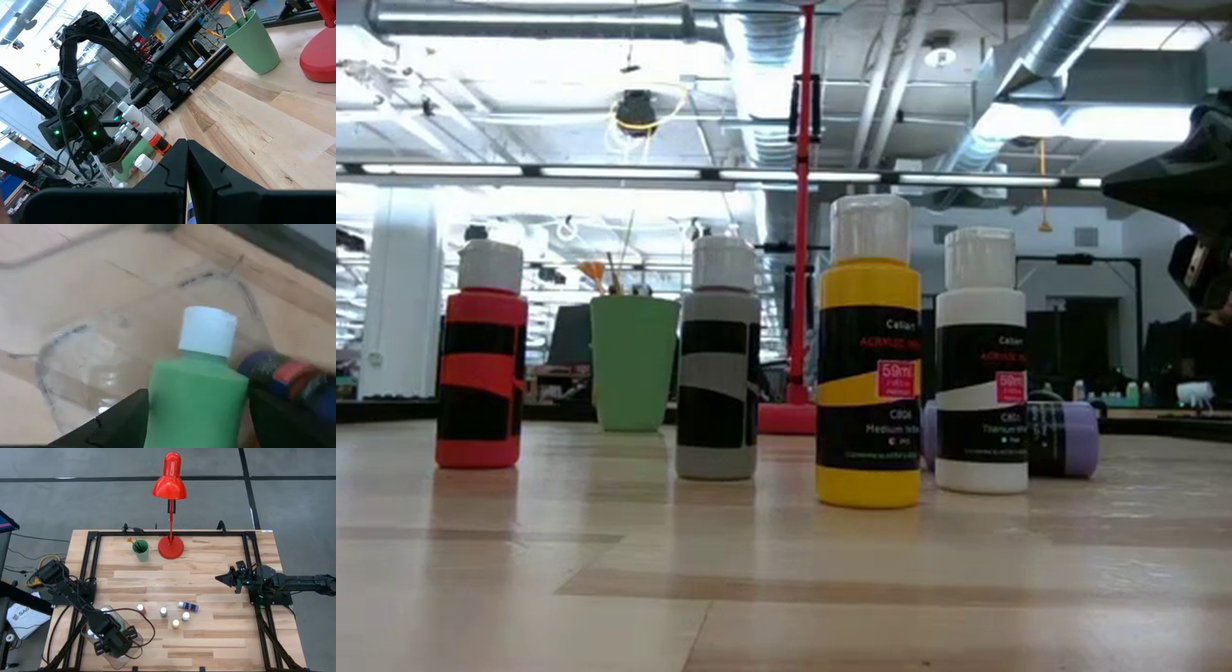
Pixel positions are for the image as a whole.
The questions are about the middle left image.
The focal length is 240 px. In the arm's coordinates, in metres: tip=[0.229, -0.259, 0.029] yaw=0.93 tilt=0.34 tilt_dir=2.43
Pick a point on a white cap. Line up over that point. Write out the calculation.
White cap: at (208, 332)
Where the gripper would land: (204, 398)
Error right in the image ≈ 0.003 m
Error up in the image ≈ 0.031 m
Image right, in the arm's axes = (cos(yaw), sin(yaw)) = (cos(0.93), sin(0.93)) = (0.598, 0.802)
Image up, in the arm's axes = (-sin(yaw), cos(yaw)) = (-0.802, 0.598)
Move = error right × image right + error up × image up = 0.003 × (0.598, 0.802) + 0.031 × (-0.802, 0.598) = (-0.023, 0.021) m
Goal = tip + move = (0.229, -0.259) + (-0.023, 0.021) = (0.206, -0.238) m
Distance to move = √((-0.023)² + 0.021²) = 0.031 m
Lined up before the move (within 0.02 m)? 0.031 ≥ 0.02, so no
